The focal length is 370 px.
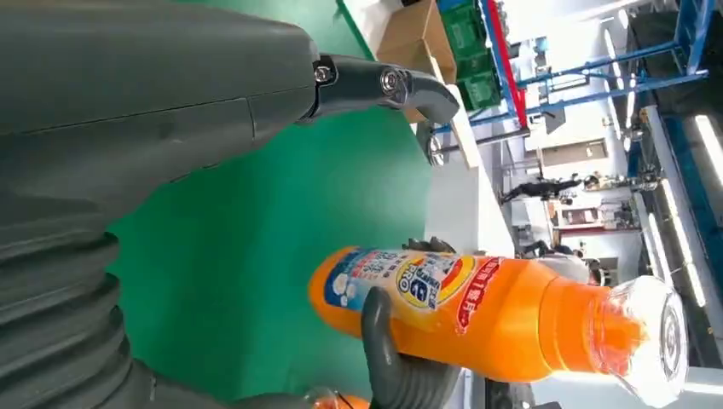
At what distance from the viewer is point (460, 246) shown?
1.539 metres
